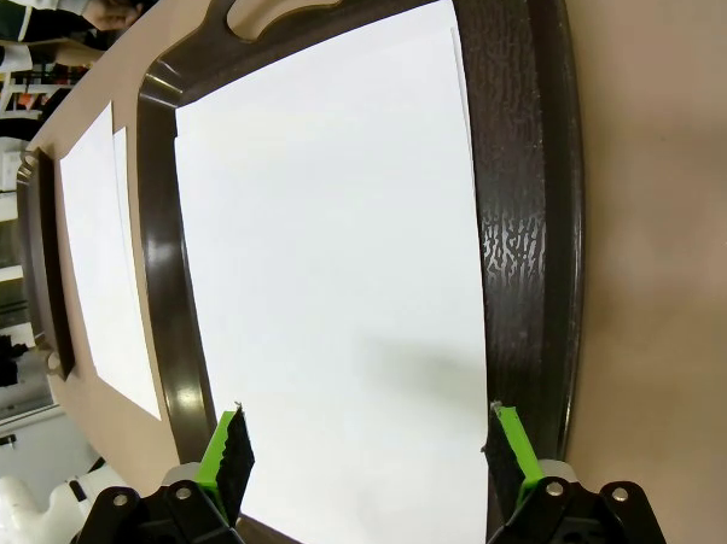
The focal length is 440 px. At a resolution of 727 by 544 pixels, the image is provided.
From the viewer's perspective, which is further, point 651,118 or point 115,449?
point 115,449

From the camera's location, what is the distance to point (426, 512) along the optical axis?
0.194 metres

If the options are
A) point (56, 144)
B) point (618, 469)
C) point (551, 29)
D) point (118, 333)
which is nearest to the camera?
point (551, 29)

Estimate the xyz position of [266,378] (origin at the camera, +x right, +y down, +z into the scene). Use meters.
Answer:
(-0.060, 0.065, 0.258)

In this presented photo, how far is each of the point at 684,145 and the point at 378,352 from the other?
15.5 centimetres

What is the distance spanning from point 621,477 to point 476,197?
0.129 meters

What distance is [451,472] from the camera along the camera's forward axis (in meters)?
0.182

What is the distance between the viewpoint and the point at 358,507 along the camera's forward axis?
22.6 centimetres

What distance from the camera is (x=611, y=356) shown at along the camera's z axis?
14.2cm

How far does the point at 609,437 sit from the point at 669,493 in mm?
39

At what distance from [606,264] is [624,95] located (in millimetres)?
62

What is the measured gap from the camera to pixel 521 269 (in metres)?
0.151

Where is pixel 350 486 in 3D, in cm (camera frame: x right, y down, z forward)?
(-0.7, 12.2, 22.7)

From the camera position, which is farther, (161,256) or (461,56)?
(161,256)

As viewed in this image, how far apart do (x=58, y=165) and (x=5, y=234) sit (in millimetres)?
3881

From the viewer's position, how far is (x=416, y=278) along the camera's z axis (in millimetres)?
180

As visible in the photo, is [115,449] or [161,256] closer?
[161,256]

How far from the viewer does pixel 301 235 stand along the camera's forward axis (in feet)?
0.721

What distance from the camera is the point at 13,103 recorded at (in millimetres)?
2311

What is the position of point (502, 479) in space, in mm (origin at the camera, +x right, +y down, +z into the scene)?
(40, 59, 110)

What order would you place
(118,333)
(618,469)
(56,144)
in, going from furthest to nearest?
(56,144) > (118,333) > (618,469)

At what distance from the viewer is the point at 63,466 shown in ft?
11.495

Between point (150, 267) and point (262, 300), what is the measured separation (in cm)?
10.8
